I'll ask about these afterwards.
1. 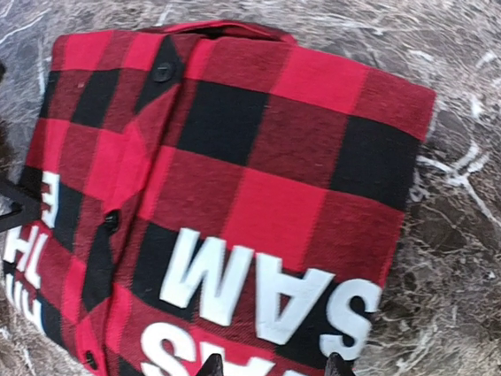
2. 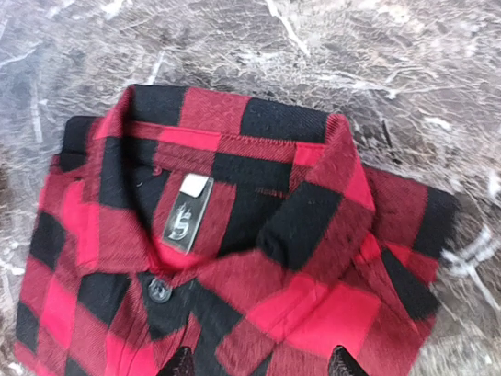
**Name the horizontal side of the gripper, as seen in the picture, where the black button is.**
left

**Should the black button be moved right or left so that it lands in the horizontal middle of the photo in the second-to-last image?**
right

